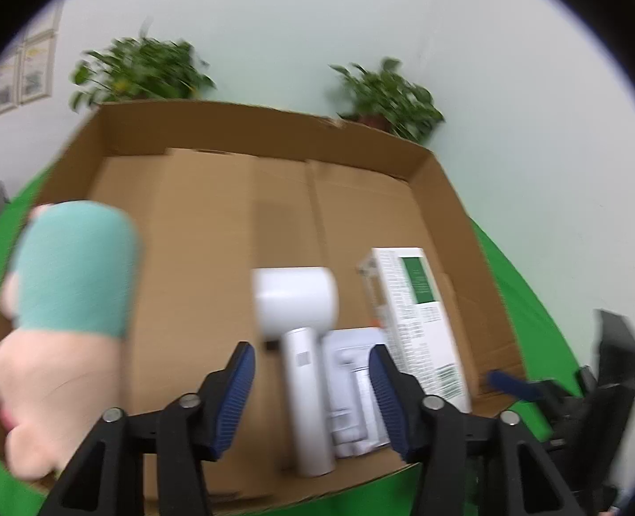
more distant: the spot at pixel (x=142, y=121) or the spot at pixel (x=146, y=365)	spot at pixel (x=142, y=121)
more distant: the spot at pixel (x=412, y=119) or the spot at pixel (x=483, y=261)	spot at pixel (x=412, y=119)
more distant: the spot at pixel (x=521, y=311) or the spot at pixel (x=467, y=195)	spot at pixel (x=467, y=195)
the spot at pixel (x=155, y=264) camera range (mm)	157
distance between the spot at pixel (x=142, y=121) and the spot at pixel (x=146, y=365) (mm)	283
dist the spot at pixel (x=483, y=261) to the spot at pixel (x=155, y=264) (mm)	322
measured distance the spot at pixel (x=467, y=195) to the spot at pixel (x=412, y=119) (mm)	335
